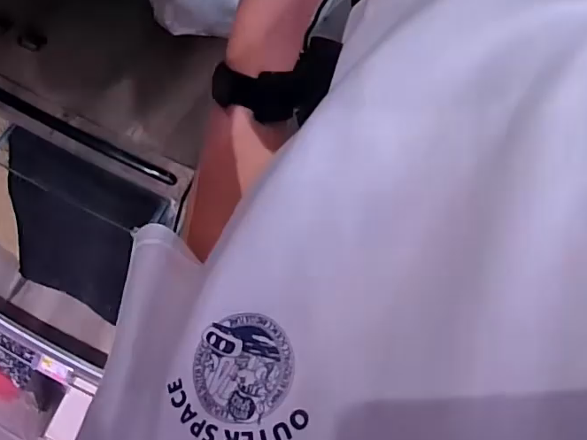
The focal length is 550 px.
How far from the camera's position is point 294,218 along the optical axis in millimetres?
244

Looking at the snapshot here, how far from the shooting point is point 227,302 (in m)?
0.24

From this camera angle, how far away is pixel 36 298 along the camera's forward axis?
1323 millimetres

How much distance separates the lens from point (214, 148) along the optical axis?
1.240ft

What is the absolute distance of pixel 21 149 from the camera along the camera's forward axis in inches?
40.96

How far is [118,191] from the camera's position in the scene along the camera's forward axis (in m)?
1.04

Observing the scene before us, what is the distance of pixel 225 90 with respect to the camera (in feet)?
1.20

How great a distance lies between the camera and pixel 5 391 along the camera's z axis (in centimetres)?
115.4

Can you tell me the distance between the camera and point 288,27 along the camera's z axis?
345 millimetres
